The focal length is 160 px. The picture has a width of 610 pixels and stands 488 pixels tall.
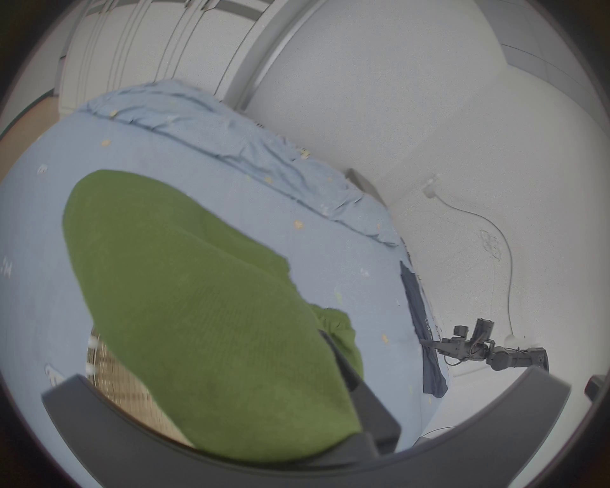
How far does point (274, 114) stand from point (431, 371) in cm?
195.8

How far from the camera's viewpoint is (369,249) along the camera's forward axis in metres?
0.732

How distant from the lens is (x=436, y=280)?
0.933 metres

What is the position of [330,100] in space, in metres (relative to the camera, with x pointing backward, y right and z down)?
(-1.062, 0.208, -1.167)

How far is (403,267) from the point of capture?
0.906m

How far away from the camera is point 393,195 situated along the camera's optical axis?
1.492 m

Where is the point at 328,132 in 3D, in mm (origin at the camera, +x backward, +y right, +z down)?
(-1281, 213, -993)

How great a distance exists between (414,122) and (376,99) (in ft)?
1.551

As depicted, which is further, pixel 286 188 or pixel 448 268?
pixel 448 268

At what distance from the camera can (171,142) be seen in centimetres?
35.2

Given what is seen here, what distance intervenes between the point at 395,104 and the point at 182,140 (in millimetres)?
1634

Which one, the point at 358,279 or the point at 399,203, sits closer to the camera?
the point at 358,279

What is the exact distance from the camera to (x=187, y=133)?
1.221ft

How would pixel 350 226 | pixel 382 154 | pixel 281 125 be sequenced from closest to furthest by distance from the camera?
pixel 350 226
pixel 281 125
pixel 382 154

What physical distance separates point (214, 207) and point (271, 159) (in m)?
0.290

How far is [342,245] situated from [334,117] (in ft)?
4.061

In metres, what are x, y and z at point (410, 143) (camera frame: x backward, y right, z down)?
(-1.344, 1.078, -1.030)

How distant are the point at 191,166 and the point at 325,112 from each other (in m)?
1.282

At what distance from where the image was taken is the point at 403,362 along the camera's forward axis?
44.4 cm

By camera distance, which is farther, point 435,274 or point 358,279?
point 435,274

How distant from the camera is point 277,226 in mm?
437

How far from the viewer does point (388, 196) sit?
1547 millimetres

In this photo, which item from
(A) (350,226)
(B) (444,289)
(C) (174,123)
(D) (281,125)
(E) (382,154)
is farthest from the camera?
(E) (382,154)
